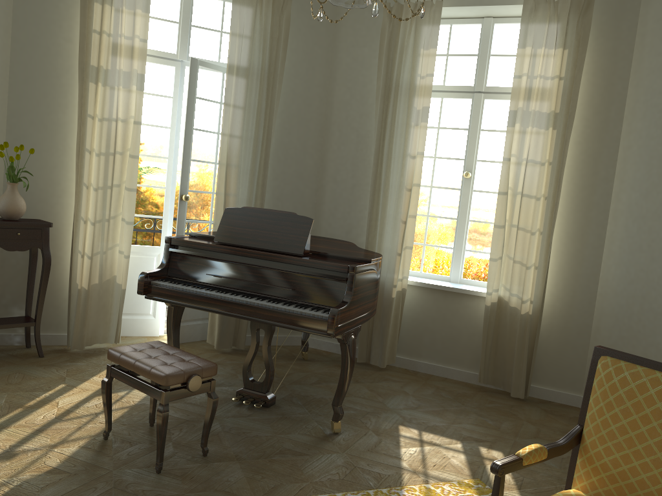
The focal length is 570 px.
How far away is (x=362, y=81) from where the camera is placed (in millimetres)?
5595

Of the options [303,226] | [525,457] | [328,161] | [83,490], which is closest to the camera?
[525,457]

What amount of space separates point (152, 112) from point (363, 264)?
2.93 meters

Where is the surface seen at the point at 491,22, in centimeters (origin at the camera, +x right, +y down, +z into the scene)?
(150, -211, 537)

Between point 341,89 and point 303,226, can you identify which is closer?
point 303,226

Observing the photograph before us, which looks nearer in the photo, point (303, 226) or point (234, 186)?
point (303, 226)

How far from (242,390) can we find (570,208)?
3.11 meters

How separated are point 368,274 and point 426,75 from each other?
2256 millimetres

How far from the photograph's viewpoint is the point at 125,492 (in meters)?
2.87

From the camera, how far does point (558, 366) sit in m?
5.00

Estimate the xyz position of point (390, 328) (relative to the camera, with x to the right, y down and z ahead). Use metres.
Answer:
(0.56, 0.75, 5.35)

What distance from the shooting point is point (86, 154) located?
4864 millimetres

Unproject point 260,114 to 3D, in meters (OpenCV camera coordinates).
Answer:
(-0.65, -1.24, 5.34)

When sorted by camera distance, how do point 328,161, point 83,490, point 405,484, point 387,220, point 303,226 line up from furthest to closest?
1. point 328,161
2. point 387,220
3. point 303,226
4. point 405,484
5. point 83,490

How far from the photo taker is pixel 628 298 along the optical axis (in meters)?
4.56

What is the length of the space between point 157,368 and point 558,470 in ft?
8.42

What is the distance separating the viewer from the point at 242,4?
515cm

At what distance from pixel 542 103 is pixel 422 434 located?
2853 mm

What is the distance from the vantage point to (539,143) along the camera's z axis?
480cm

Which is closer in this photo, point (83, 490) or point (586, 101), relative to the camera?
point (83, 490)

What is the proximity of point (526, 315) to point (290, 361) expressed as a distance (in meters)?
2.16

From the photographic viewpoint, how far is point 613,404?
2.20 m

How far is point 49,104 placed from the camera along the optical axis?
486 cm
